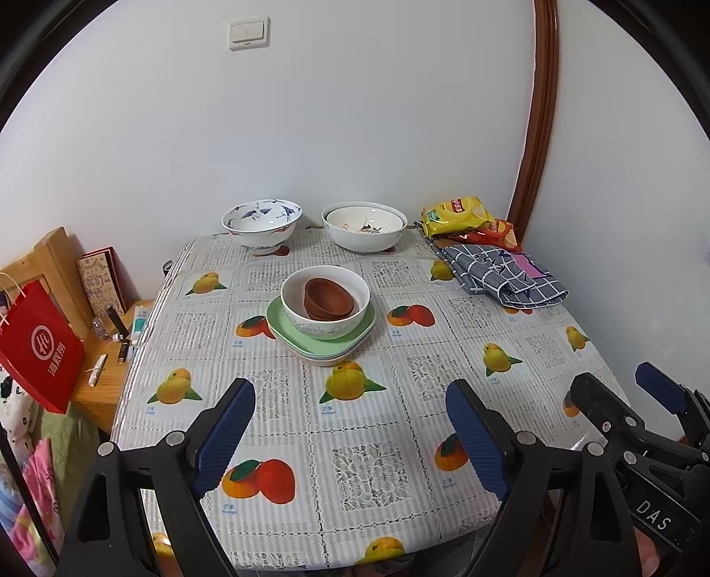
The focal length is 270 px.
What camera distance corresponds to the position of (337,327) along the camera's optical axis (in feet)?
1.118

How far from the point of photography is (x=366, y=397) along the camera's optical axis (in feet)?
1.104

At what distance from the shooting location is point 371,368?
37.3 cm

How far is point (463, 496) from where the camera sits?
23.8 cm

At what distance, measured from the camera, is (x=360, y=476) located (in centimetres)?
25.9

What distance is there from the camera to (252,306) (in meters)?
0.447

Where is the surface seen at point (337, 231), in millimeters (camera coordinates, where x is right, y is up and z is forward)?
(-27, 158, 545)

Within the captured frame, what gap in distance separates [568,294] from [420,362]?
1.899ft

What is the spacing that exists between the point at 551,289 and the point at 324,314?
1.642ft

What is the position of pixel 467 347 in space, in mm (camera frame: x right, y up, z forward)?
(190, -63, 411)

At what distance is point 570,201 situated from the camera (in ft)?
1.751

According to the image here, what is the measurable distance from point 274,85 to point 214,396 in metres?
0.629

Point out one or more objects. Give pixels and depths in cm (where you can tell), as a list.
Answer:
- blue-patterned bowl [262, 223]
- red paper bag [39, 351]
- low wooden stand [115, 368]
- white bowl [293, 298]: 37.4 cm
- folded checked cloth [501, 275]

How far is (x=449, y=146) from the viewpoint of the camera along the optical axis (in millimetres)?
606

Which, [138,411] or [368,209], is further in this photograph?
[368,209]

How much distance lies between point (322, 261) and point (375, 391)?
0.315 meters

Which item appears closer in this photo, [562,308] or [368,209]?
[562,308]

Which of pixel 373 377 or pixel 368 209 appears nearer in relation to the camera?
pixel 373 377
